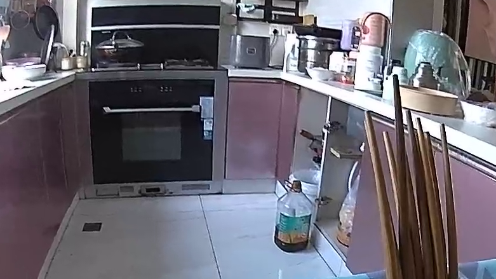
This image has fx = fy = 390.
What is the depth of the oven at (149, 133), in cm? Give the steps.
Physical size ~ 80.6 cm
Opposite edges: (91, 133), (225, 133)
Size in pixels = 225 - 91 = 134 px
Depth = focal length * physical size / size in pixels = 390 * 80.6 / 134 = 234.6 cm
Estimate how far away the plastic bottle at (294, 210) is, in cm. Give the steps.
Physical size ~ 34.0 cm
Opposite edges: (290, 251), (298, 180)
Size in pixels = sqrt((298 - 290)**2 + (251 - 180)**2) = 71 px
Depth = focal length * physical size / size in pixels = 390 * 34.0 / 71 = 186.8 cm
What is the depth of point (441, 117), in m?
1.033
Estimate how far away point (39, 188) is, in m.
1.462
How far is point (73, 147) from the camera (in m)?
2.080
